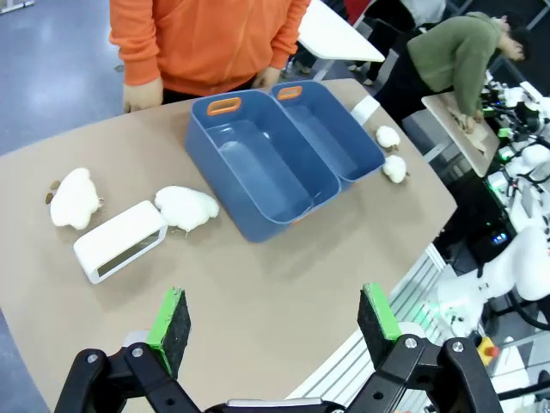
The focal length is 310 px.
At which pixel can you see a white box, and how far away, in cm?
(121, 242), 38.3 cm

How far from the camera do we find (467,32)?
0.994 metres

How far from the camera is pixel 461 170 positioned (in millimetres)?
2853

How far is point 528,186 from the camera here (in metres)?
1.817

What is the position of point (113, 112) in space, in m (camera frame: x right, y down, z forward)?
(-0.933, -0.572, 1.582)

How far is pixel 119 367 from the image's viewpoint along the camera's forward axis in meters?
0.088

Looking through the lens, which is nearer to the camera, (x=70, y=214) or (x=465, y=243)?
(x=70, y=214)

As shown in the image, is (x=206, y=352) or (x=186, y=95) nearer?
(x=206, y=352)

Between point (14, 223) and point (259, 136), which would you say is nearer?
point (14, 223)

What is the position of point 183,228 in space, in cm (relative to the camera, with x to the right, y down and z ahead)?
(-14.7, 2.8, 48.6)

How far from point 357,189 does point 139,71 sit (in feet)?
1.862

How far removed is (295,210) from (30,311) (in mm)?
508

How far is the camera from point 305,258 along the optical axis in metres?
0.586

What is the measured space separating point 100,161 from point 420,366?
557 millimetres

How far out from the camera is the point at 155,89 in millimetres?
589

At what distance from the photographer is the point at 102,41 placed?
180.1 centimetres

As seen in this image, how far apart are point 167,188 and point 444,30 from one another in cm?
135.9

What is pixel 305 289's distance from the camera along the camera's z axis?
55.3 cm
